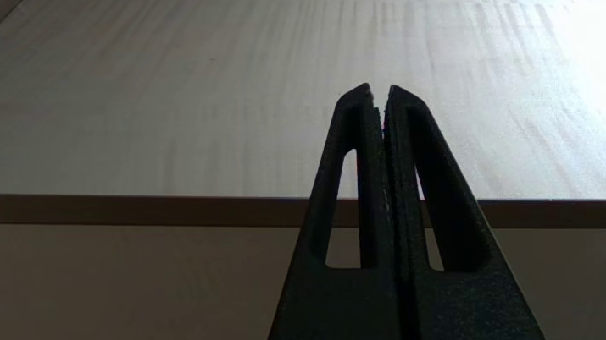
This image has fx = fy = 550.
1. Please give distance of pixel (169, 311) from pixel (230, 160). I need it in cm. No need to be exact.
10 cm
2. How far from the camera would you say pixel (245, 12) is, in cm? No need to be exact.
37 cm
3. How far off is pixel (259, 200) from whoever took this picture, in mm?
248 mm
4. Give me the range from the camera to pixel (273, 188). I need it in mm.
252 mm
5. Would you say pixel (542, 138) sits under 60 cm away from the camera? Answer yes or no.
yes
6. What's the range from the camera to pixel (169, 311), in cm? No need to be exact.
30 cm
